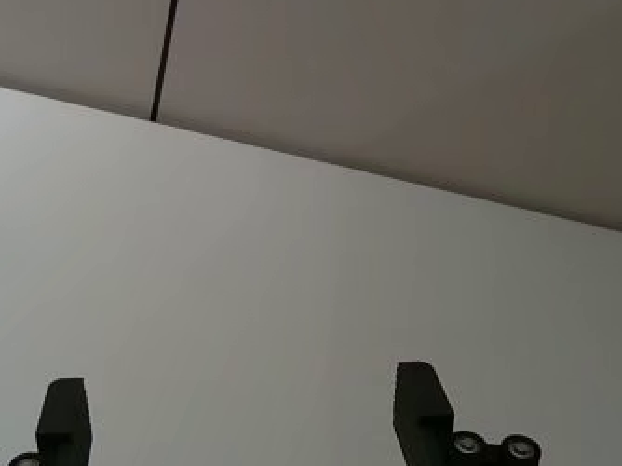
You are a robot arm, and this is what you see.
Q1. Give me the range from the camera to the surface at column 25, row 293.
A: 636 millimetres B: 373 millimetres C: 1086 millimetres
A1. B

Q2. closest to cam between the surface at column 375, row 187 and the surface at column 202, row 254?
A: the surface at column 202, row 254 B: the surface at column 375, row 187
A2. A

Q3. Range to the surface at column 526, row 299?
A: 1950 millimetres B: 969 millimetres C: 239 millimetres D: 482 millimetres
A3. D

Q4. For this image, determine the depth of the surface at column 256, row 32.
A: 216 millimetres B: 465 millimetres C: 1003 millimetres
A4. B

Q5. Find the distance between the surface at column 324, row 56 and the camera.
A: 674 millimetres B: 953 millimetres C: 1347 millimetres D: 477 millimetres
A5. D

